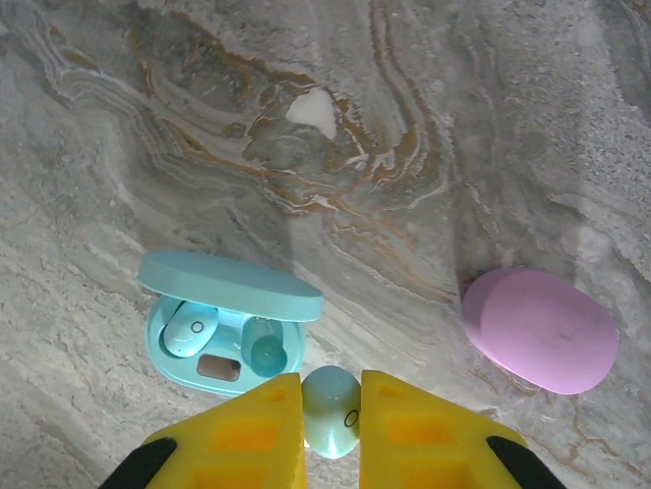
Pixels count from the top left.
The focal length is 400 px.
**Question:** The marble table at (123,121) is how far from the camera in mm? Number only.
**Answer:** 157

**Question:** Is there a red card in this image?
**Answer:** No.

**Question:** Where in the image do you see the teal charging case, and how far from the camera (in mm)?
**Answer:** (219,375), 147 millimeters

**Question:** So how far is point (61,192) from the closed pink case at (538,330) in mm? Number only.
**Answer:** 192

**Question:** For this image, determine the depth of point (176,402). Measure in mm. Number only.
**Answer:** 163

